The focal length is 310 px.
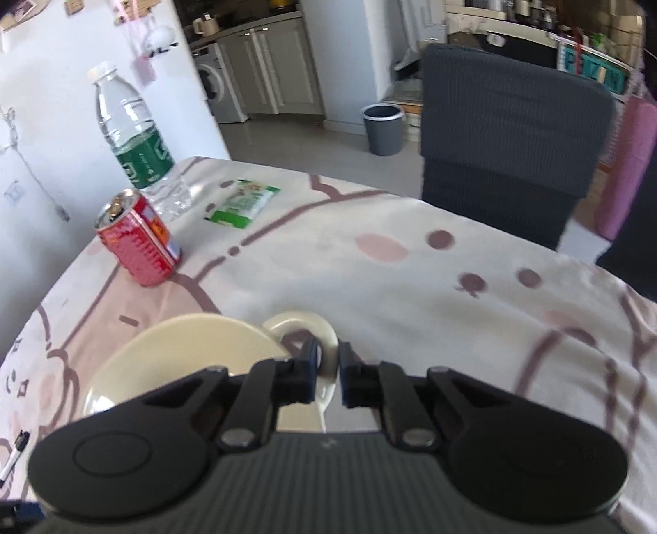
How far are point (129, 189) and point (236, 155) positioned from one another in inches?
78.23

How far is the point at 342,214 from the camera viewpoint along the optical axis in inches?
12.21

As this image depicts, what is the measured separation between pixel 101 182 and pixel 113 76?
0.633 m

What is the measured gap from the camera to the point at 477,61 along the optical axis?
0.382 metres

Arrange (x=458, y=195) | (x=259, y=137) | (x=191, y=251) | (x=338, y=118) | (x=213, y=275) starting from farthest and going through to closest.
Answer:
(x=259, y=137), (x=338, y=118), (x=458, y=195), (x=191, y=251), (x=213, y=275)

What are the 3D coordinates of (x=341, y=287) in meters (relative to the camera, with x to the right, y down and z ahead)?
(0.011, 0.007, 0.258)

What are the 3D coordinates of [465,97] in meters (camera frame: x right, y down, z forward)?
(0.255, -0.334, 0.450)

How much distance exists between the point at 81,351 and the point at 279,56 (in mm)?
2191

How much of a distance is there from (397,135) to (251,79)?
1306mm

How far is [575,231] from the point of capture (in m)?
1.122

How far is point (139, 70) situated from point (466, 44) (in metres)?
1.511

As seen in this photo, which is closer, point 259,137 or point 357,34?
point 357,34

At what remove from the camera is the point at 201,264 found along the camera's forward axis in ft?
0.999

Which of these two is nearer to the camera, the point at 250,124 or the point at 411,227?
the point at 411,227

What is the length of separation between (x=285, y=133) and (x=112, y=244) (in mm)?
2118

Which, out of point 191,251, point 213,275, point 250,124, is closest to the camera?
point 213,275

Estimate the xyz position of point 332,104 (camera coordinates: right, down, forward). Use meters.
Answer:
(0.035, -1.181, 1.831)

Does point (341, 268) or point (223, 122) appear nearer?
point (341, 268)

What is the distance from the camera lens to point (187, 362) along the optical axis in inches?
7.41

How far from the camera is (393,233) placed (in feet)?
0.929

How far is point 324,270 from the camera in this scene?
271 millimetres

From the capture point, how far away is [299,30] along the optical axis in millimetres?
1478

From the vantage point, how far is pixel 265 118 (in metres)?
2.340
